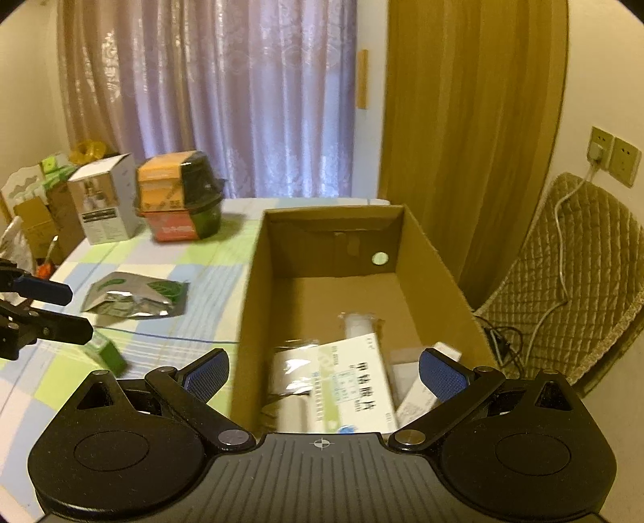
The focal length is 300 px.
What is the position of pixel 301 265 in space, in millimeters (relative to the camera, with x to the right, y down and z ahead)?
(-30, -20, 481)

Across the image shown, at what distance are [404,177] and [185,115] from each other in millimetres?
1199

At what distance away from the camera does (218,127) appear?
1357 mm

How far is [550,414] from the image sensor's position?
0.161 feet

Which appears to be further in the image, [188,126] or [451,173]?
[188,126]

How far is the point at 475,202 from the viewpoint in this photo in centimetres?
71.6

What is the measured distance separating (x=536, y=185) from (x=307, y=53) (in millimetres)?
1133

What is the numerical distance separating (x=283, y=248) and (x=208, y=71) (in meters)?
1.298

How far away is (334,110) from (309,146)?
22.9 centimetres

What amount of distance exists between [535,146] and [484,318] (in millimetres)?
537

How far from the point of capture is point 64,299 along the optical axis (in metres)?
0.180

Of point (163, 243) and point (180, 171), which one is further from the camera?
point (163, 243)

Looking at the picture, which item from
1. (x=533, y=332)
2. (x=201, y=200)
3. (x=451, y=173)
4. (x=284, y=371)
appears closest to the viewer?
(x=284, y=371)

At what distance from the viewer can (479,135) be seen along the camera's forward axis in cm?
60.0

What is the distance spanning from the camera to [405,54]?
50.0 cm

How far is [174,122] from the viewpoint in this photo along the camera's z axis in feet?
4.176

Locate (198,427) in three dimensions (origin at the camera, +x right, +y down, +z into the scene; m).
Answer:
(-0.026, 0.032, 0.055)

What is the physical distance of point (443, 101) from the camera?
0.559 meters

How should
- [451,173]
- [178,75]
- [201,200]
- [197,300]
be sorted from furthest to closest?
[178,75]
[451,173]
[201,200]
[197,300]

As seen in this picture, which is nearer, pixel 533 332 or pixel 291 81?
pixel 533 332

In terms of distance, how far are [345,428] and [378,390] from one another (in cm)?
4.6

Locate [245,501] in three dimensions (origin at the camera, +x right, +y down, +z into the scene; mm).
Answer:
(-11, 34, 36)

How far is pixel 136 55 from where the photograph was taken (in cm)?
101.9
